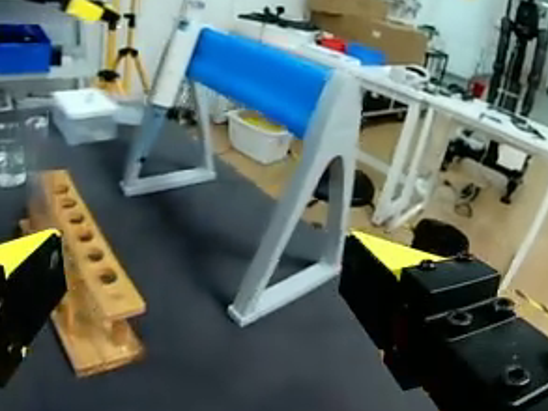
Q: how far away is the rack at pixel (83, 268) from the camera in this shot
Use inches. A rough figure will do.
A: 13
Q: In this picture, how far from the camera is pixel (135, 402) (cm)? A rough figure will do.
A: 31
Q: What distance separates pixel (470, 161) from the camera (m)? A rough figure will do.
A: 3.33
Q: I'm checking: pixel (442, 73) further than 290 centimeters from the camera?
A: yes
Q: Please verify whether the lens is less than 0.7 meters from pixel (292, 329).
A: yes
